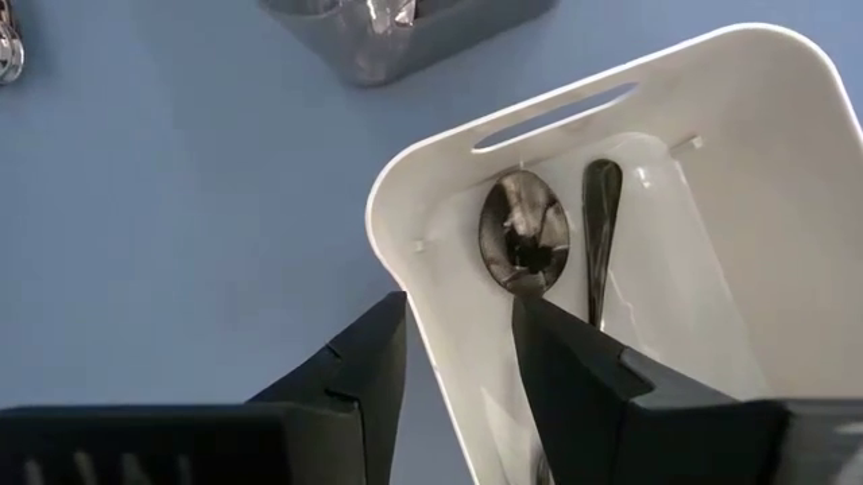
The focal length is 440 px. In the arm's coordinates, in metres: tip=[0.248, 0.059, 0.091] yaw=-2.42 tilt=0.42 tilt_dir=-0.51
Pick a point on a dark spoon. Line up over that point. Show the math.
Dark spoon: pixel (525, 243)
Going straight down, the gripper lands at: (483, 292)
Gap right in the image ≈ 0.018 m
Gap up in the image ≈ 0.022 m
Image right, in the arm's axes = (cos(yaw), sin(yaw)) = (cos(-2.42), sin(-2.42)) = (-0.751, -0.661)
Image up, in the arm's axes = (-sin(yaw), cos(yaw)) = (0.661, -0.751)
Move = gap right · image right + gap up · image up = 0.018 · (-0.751, -0.661) + 0.022 · (0.661, -0.751) = (0.001, -0.028) m
Goal = tip + move = (0.248, 0.059) + (0.001, -0.028) = (0.249, 0.031) m
Distance to move = √(0.001² + (-0.028)²) = 0.028 m
Lined up to begin with (within 0.02 m)? 0.028 ≥ 0.02, so no
